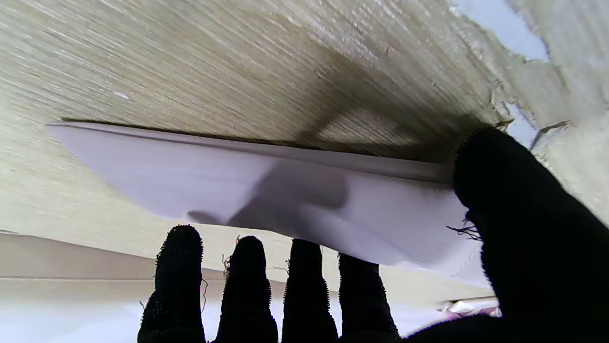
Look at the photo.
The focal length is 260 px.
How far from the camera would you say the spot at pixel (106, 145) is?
10.9 cm.
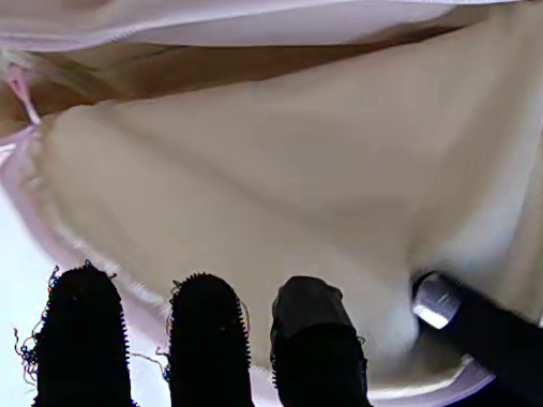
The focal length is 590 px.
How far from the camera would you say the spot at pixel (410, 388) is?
21.9 cm.
